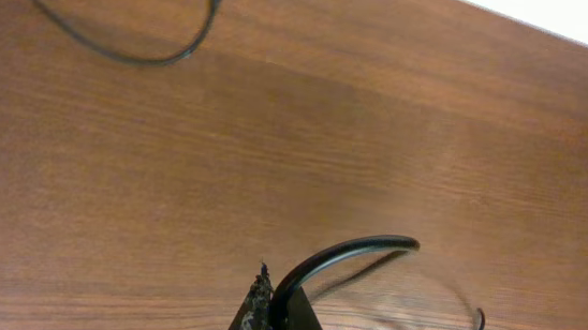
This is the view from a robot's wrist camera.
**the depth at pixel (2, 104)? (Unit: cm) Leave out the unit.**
28.4

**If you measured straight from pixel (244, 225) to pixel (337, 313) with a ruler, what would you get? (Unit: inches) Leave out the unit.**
5.3

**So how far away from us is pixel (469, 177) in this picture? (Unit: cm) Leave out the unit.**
42.7

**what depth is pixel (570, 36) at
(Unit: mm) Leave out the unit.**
502

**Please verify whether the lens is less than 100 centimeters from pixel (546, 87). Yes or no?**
Yes

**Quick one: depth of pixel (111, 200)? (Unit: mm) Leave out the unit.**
302

